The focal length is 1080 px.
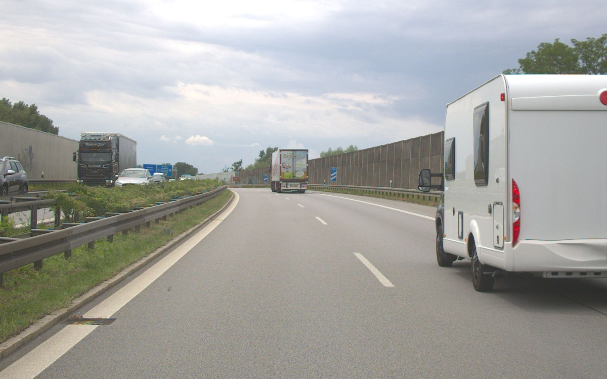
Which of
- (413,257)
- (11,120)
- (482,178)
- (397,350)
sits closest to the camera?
(397,350)

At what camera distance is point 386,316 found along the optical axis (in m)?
11.5

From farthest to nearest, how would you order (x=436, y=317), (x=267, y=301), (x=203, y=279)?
(x=203, y=279) > (x=267, y=301) > (x=436, y=317)

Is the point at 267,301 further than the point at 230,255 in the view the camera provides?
No

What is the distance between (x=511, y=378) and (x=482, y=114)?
6.54m

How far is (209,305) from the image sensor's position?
40.2 feet

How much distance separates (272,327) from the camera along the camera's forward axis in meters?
10.6

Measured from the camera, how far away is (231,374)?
813 cm

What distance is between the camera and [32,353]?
29.5ft

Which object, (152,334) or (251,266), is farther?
(251,266)

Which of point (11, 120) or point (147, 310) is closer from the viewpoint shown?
point (147, 310)

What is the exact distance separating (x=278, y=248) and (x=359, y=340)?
38.9 ft

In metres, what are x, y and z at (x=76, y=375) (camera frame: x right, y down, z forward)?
(-1.66, 1.40, 8.00)

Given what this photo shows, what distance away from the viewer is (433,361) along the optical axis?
878 centimetres

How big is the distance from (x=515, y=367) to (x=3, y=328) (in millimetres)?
4267

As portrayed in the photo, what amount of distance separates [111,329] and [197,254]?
937 cm

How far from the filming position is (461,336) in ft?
33.3

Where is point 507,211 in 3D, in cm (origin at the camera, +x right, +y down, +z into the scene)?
(236, 29, 1239)

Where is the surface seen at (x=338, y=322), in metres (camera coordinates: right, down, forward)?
(0.38, 1.38, 11.04)

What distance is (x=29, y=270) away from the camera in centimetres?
1339

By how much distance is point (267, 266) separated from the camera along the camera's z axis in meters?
17.5

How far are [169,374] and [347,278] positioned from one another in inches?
299

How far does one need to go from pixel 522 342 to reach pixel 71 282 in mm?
5760
